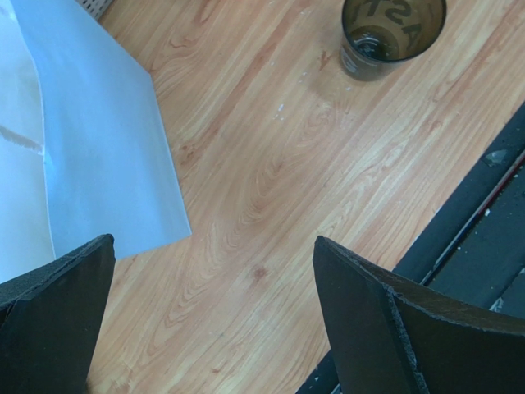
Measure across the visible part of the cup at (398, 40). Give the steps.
True size: about 8.1 cm
Opposite edges: (342, 40), (435, 40)
Apparent size = 435 - 342 = 93 px
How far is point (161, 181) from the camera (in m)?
0.366
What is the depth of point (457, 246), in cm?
38.8
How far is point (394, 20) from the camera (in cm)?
37.2
